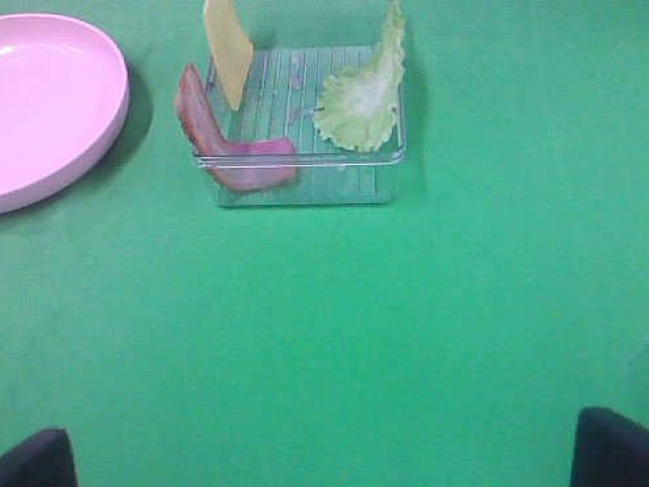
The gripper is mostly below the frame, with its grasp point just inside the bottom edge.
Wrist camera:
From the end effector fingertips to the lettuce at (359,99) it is 41.2 centimetres.
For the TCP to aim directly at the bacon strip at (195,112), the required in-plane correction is 6.5 centimetres left and 3.1 centimetres up.
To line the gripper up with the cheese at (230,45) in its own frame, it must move 6.8 centimetres up.
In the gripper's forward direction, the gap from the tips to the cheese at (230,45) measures 42.3 centimetres.
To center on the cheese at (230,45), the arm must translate left.
